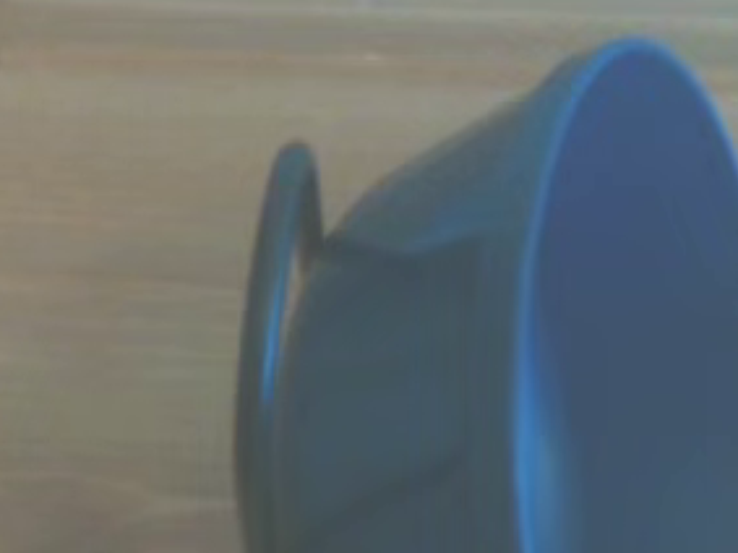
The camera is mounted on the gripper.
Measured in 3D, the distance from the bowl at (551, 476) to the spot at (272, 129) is 97 mm.
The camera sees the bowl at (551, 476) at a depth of 318 mm.
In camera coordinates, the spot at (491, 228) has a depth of 224 mm.
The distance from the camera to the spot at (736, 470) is 308 mm.
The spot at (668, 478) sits 312 mm from the camera.
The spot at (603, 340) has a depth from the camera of 317 mm.
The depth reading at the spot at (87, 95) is 354 mm.
